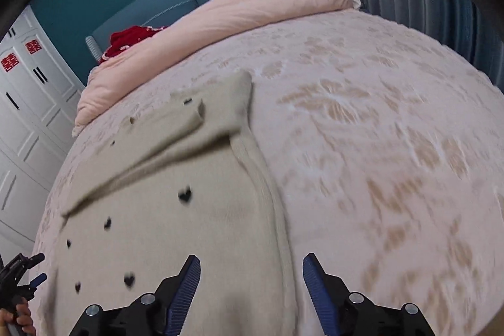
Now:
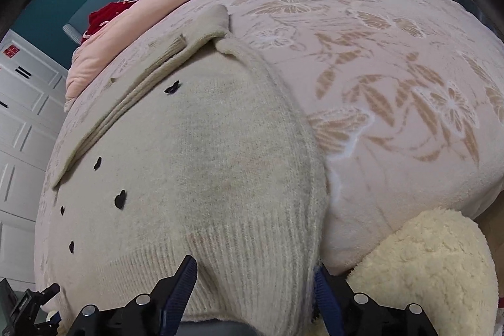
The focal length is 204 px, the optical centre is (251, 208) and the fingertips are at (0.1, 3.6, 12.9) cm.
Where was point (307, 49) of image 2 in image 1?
[356, 213]
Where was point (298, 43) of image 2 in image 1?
[347, 196]
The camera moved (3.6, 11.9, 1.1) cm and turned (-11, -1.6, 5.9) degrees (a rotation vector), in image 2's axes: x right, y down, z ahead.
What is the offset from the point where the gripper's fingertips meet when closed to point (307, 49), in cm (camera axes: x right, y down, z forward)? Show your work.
Match in image 1: (356, 213)
Lens distortion: too large to triangulate
Estimated depth ≈ 15.3 cm
Right of the camera ≈ 5.7 cm
Down from the camera ≈ -16.2 cm
From the fingertips = (right, down, depth) - fingertips = (5.7, -16.2, 15.3) - (0.1, 3.6, 12.9) = (5.6, -19.8, 2.4) cm
Would the fingertips close on that exact spot? no
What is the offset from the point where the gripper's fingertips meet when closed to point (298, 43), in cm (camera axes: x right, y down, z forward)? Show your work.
Match in image 1: (347, 196)
Lens distortion: too large to triangulate
Estimated depth ≈ 16.1 cm
Right of the camera ≈ 5.1 cm
Down from the camera ≈ -18.0 cm
From the fingertips = (right, down, depth) - fingertips = (5.1, -18.0, 16.1) - (0.1, 3.6, 12.9) = (5.0, -21.6, 3.2) cm
Would the fingertips close on that exact spot? no
